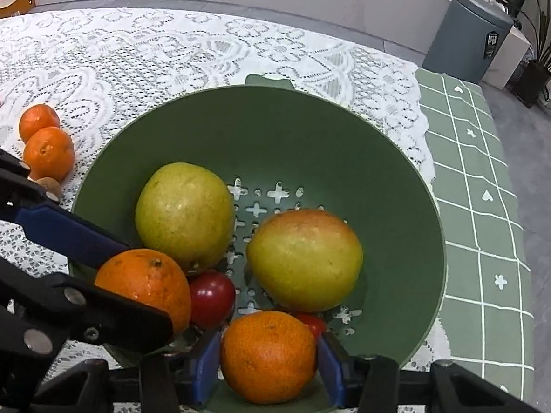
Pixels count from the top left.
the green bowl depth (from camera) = 244 mm
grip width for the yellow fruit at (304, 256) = 64 mm
